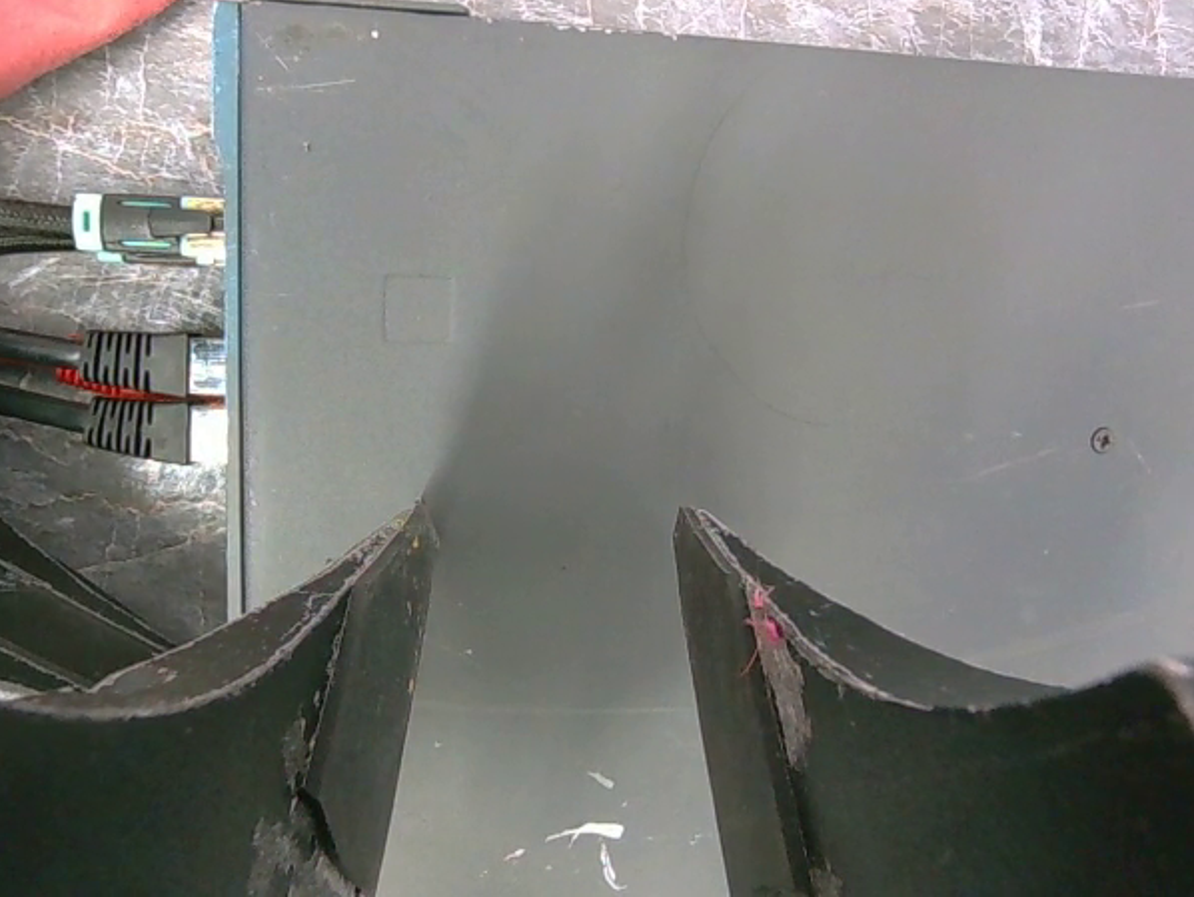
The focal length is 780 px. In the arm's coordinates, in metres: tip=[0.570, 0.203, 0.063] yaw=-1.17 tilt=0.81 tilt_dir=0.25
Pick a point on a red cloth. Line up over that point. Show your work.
Red cloth: pixel (14, 6)
Where the gripper would land: (542, 518)
Gap right in the picture ~ -0.108 m
Gap up in the picture ~ 0.109 m
Picture right, in the arm's axes = (cos(yaw), sin(yaw)) = (cos(-1.17), sin(-1.17)) = (0.390, -0.921)
Picture up, in the arm's axes = (-sin(yaw), cos(yaw)) = (0.921, 0.390)
Move = gap right * picture right + gap up * picture up = -0.108 * (0.390, -0.921) + 0.109 * (0.921, 0.390) = (0.058, 0.142) m
New position = tip + move = (0.570, 0.203) + (0.058, 0.142) = (0.628, 0.345) m
Distance to move = sqrt(0.058**2 + 0.142**2) = 0.153 m
Lined up before moving (within 0.02 m)? 0.153 >= 0.02, so no
